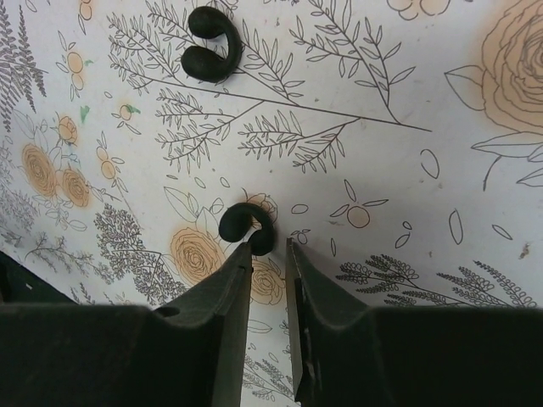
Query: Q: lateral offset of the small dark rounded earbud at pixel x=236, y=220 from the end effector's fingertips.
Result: Close to 1.5 cm to the left.
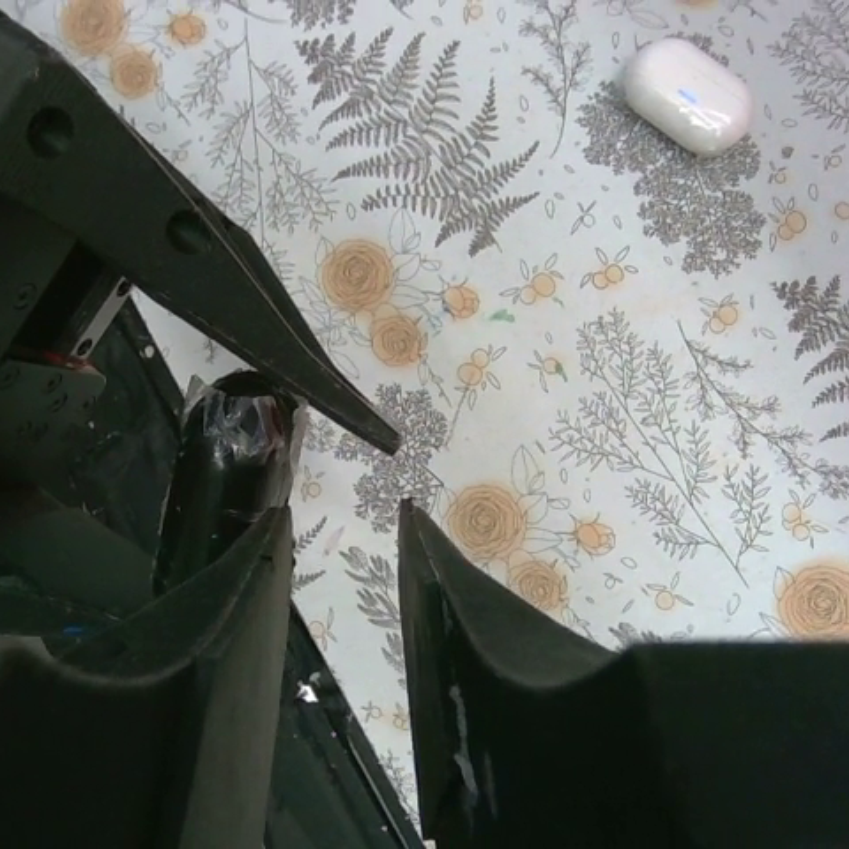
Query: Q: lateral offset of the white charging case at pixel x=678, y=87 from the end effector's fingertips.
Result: Close to 16.2 cm to the right.
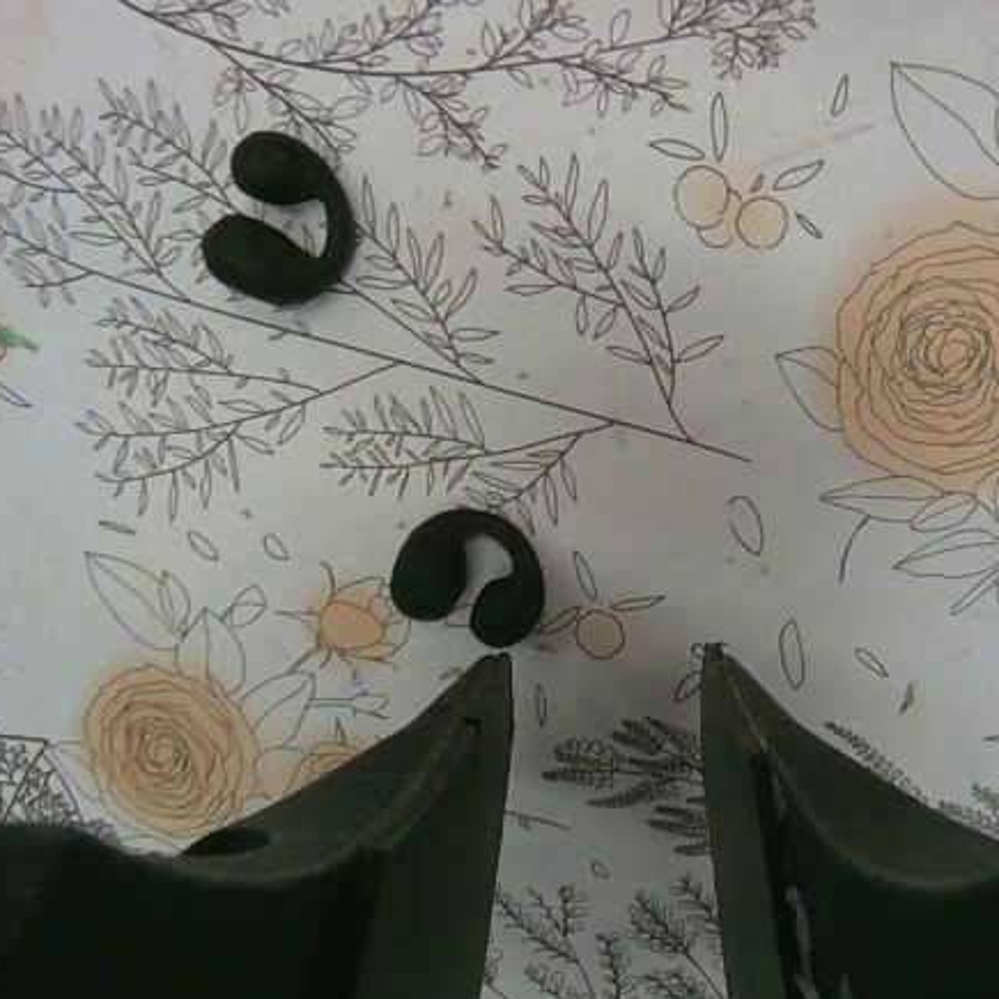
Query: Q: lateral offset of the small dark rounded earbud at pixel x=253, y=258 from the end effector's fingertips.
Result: Close to 5.8 cm to the left.
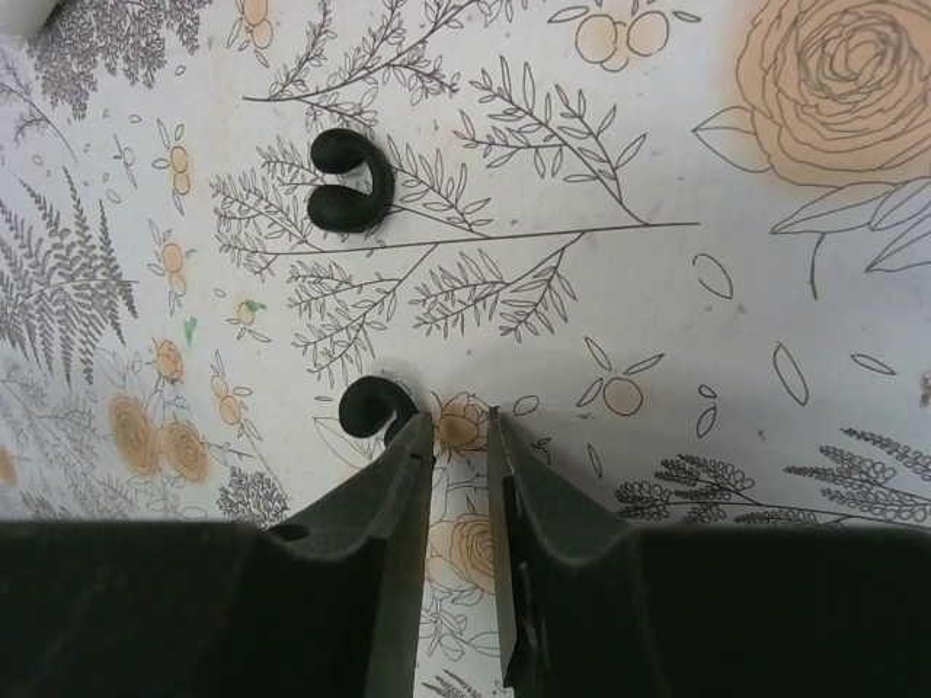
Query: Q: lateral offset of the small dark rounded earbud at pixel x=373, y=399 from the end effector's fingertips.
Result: Close to 2.5 cm to the left.
